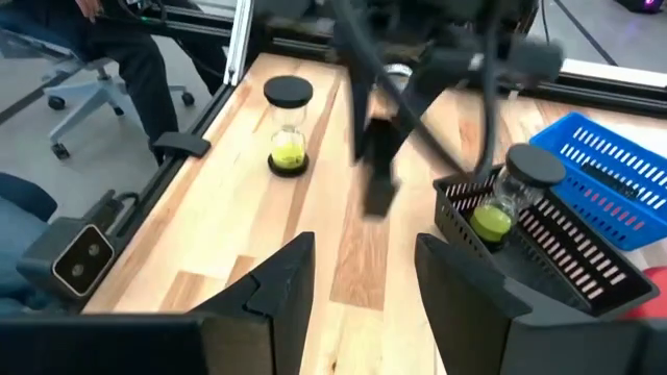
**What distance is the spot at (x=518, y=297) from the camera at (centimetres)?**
6.5 centimetres

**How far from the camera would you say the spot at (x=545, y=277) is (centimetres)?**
31.6 centimetres

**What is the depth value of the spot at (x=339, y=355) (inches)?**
10.1 inches

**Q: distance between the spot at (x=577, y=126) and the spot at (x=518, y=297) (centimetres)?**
45.4 centimetres

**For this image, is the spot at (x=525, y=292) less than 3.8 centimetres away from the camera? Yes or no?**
no

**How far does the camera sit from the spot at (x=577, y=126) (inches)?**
16.5 inches

